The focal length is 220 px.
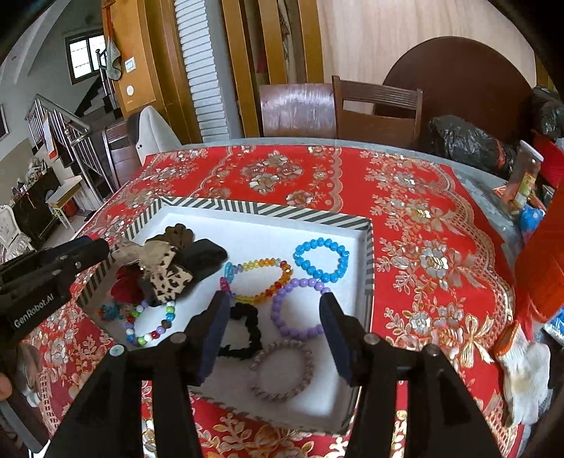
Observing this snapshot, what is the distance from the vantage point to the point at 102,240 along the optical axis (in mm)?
138

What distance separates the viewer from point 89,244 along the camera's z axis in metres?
0.13

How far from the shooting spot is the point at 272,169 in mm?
427

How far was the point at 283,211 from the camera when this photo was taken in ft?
0.90

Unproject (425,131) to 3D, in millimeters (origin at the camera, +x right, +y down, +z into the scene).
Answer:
(590, -420, 593)

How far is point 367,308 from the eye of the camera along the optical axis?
0.17 metres

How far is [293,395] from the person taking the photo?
0.480 ft

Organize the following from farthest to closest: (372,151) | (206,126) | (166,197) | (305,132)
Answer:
1. (206,126)
2. (305,132)
3. (372,151)
4. (166,197)

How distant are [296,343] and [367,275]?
97 millimetres

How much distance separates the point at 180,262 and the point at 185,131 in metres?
1.15

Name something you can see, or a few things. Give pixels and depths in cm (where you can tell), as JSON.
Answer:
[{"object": "glove", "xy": [525, 373]}, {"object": "tray", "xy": [368, 247], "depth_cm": 22.3}, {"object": "desk", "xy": [423, 197], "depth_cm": 31.8}]

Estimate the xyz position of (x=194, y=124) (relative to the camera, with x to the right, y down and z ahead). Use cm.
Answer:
(-45.1, -67.5, 106.0)

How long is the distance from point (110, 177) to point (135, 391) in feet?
8.41

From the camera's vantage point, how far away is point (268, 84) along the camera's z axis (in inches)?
35.24

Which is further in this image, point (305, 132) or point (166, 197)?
point (305, 132)

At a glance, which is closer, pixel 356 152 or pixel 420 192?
pixel 420 192

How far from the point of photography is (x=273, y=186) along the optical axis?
0.38 metres

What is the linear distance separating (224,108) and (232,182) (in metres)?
0.85
